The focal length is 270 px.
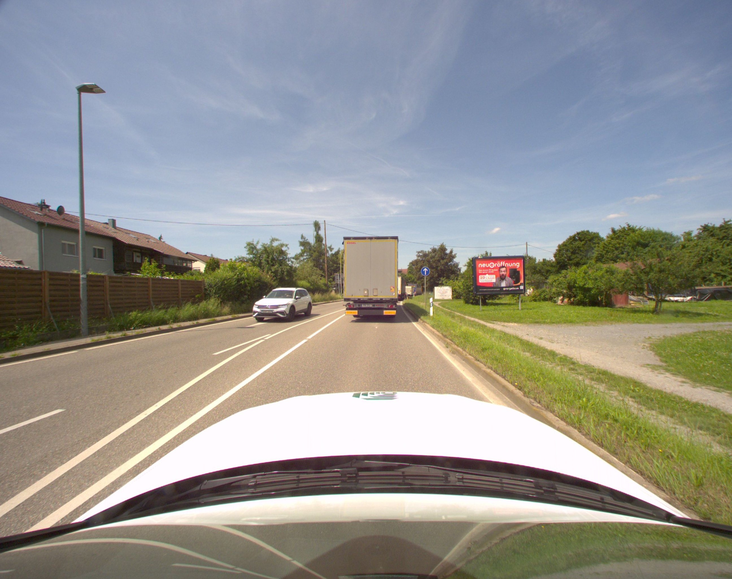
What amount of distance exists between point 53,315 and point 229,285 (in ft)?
27.8

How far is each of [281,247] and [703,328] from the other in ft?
89.0

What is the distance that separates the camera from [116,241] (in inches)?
1171

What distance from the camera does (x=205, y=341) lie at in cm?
833

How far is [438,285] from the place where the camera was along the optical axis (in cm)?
4366

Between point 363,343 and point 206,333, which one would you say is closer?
point 363,343

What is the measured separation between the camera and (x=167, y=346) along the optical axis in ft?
25.1

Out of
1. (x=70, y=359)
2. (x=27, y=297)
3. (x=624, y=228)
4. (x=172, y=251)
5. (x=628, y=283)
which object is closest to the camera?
(x=70, y=359)

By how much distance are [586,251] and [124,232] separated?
75.3 metres

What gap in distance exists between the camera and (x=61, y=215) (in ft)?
88.3

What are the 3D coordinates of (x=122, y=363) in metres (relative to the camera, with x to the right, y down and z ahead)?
(-5.31, 1.58, 5.84)

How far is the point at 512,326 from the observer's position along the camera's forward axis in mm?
13768

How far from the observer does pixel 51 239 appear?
24.1 meters

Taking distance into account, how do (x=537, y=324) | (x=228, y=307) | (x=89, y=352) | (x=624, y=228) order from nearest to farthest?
(x=89, y=352)
(x=537, y=324)
(x=228, y=307)
(x=624, y=228)

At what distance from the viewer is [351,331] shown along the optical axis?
33.5 ft

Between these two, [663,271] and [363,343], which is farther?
[663,271]

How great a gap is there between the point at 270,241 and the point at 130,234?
23.5 m

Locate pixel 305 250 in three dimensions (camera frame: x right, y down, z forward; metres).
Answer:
(-12.50, -7.13, 52.34)

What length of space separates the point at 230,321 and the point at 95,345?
6.04 metres

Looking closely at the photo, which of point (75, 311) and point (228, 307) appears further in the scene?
point (228, 307)

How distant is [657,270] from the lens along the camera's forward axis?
52.3 ft

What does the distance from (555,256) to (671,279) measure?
162ft

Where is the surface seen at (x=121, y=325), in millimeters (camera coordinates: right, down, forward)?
(-9093, 1352, 9980)
